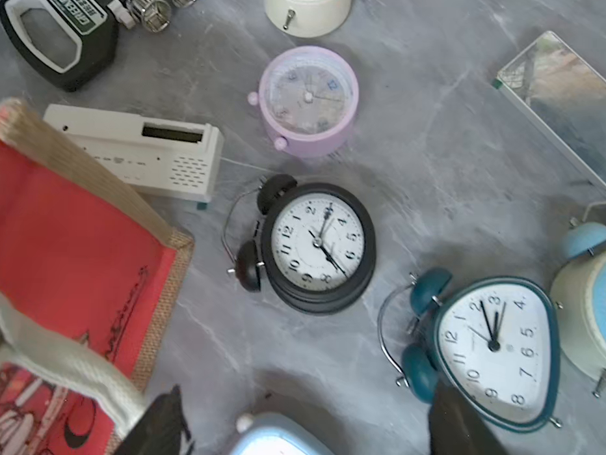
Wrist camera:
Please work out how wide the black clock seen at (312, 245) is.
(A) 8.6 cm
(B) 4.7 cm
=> A
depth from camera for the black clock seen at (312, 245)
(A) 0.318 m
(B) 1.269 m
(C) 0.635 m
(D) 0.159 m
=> A
